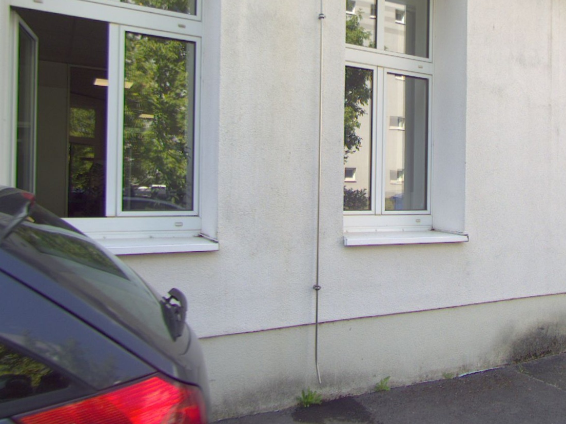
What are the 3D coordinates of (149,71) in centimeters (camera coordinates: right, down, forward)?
(-204, -211, 800)

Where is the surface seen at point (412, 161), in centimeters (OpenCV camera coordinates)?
(125, -46, 474)

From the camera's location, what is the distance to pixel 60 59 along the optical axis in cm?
755

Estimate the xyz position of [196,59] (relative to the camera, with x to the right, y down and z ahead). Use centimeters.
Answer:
(-58, -101, 351)

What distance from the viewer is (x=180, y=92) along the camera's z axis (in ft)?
12.9

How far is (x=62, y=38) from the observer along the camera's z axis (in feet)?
21.6

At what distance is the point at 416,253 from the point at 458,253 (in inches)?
17.2

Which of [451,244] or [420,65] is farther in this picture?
[420,65]

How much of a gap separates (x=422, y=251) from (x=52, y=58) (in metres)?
6.18

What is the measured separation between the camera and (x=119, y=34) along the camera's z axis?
3322mm

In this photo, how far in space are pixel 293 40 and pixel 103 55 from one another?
1.20 m

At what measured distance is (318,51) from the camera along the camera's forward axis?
340 centimetres

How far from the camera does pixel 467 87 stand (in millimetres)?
3967

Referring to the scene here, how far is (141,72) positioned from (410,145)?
5312 mm

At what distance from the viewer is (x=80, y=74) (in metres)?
8.68

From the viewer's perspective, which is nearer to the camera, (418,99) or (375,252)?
(375,252)

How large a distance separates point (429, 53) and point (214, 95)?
2.15 meters

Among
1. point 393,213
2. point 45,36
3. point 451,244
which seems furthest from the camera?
point 45,36

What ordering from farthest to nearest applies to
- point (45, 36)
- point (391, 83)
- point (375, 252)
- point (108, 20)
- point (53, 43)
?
point (53, 43) → point (45, 36) → point (391, 83) → point (375, 252) → point (108, 20)

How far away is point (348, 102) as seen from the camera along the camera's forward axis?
704cm

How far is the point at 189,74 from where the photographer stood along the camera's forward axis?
3.50 meters

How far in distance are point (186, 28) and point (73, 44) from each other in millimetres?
4170

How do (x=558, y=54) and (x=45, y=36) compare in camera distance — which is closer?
(x=558, y=54)
